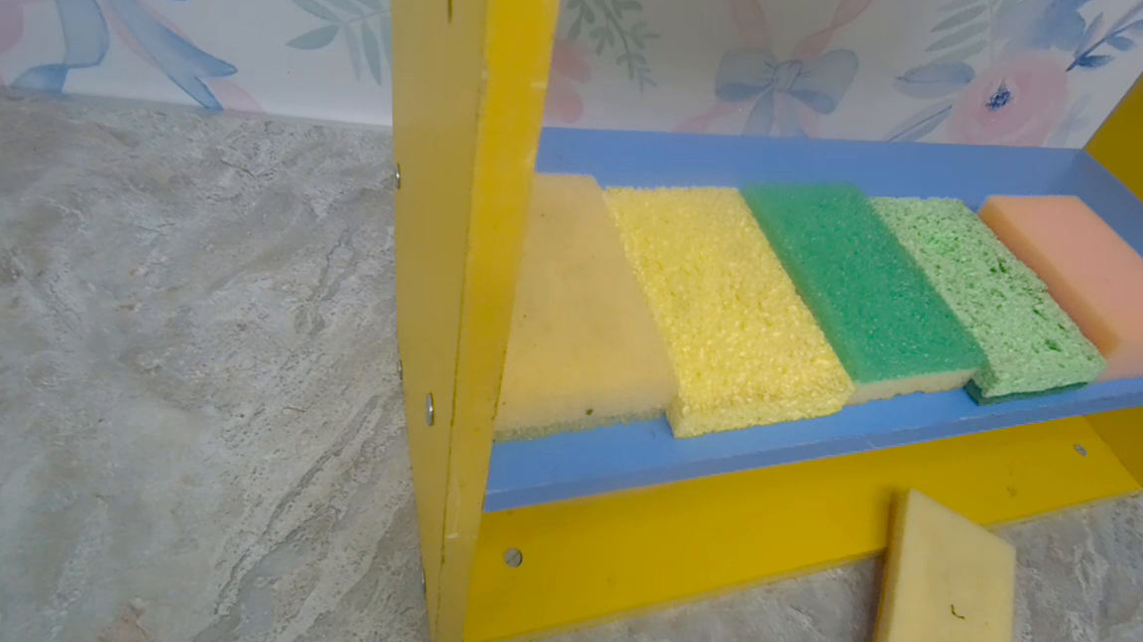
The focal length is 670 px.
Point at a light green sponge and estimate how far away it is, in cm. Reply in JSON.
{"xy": [1042, 357], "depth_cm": 29.6}
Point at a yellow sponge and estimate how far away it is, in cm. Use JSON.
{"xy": [757, 369], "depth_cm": 25.5}
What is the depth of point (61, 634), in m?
0.287
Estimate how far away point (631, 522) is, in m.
0.369
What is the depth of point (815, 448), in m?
0.265
